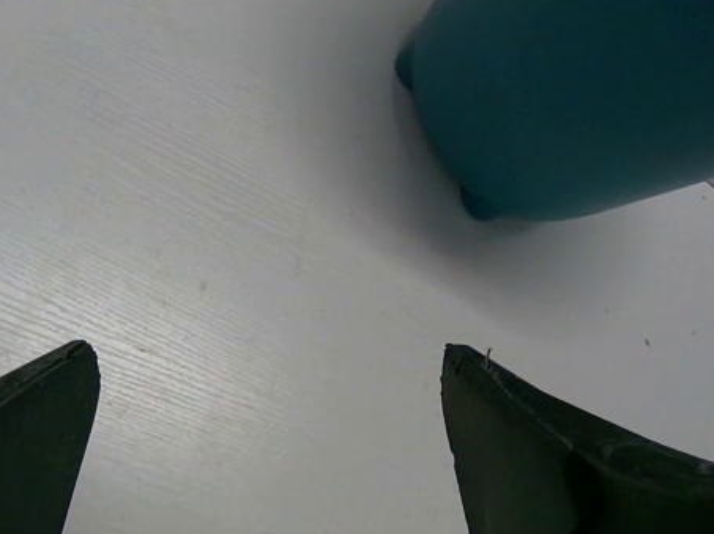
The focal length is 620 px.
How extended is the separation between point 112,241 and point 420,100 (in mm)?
241

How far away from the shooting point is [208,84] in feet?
1.27

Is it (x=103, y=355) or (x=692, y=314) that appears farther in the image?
(x=692, y=314)

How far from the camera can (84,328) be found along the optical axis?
30.9 centimetres

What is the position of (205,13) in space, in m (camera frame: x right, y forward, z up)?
(-0.099, 0.399, 0.165)

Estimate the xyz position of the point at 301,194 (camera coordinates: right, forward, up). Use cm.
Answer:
(-3.6, 40.4, 4.7)

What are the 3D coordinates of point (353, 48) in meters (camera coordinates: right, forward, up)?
(-0.003, 0.461, 0.161)

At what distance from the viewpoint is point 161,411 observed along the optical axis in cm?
32.0

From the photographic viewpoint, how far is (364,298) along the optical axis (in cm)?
41.1

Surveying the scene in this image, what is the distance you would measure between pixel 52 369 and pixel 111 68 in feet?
0.94

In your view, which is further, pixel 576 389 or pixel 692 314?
pixel 692 314

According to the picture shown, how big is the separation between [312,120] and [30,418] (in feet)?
1.13

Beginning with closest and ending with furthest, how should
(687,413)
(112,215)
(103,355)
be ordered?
(103,355) → (112,215) → (687,413)

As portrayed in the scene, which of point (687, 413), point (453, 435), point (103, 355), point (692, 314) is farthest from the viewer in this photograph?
point (692, 314)

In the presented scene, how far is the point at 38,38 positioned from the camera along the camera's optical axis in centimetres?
33.4

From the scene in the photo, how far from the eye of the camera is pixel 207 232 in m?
0.36

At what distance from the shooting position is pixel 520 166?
1.357 feet

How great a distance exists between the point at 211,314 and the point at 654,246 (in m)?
0.44

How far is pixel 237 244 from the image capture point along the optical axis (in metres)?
0.37

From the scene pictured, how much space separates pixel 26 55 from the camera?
328mm

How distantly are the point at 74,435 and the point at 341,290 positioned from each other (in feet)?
0.92

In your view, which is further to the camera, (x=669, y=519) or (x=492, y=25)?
(x=492, y=25)

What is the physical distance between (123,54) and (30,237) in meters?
0.13
